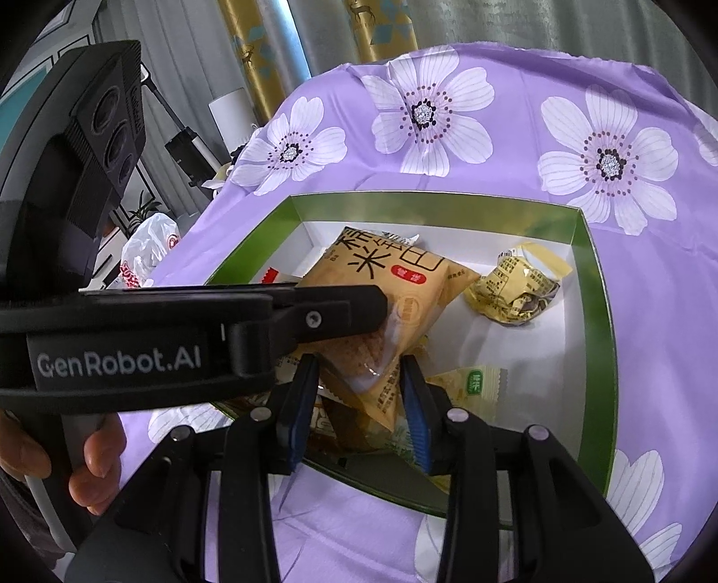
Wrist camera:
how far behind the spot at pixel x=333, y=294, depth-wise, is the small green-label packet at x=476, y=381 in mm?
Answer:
Approx. 46 mm.
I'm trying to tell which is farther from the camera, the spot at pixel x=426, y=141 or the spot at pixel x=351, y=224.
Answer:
The spot at pixel x=426, y=141.
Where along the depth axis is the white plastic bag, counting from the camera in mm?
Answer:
Approx. 611 mm.
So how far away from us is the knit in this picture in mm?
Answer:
No knit visible.
